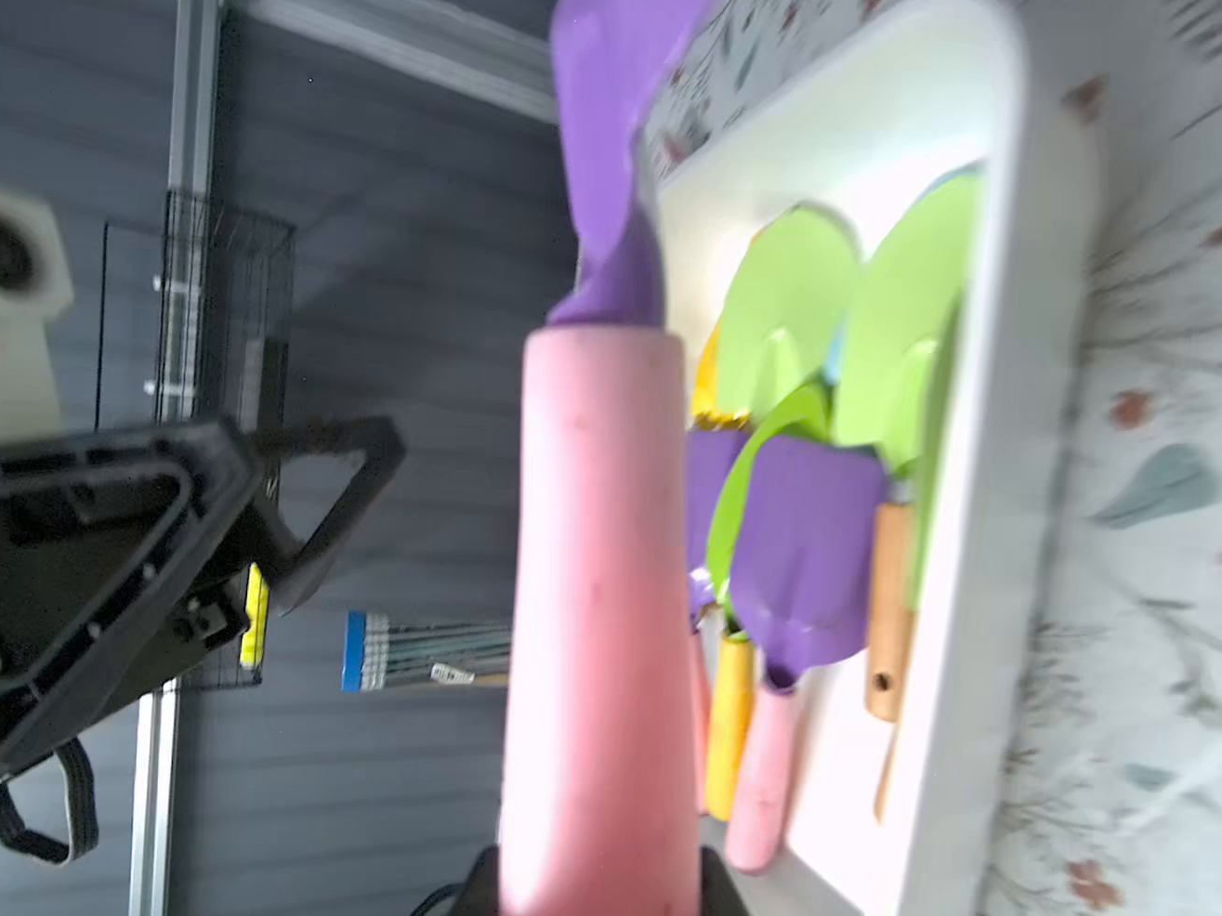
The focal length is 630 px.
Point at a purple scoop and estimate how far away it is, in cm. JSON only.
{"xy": [797, 582], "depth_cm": 25.8}
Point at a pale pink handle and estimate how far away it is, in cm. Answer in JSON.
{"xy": [767, 768], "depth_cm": 28.6}
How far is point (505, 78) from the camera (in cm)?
68.3
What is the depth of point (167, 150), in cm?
57.4
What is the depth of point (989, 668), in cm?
18.8
